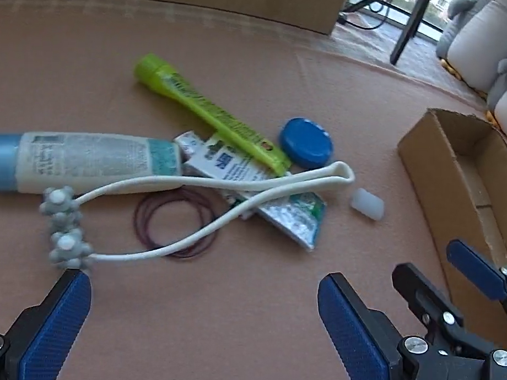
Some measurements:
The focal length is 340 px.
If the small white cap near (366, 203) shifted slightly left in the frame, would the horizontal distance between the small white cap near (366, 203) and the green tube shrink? Yes.
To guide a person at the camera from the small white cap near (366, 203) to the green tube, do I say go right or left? Left.
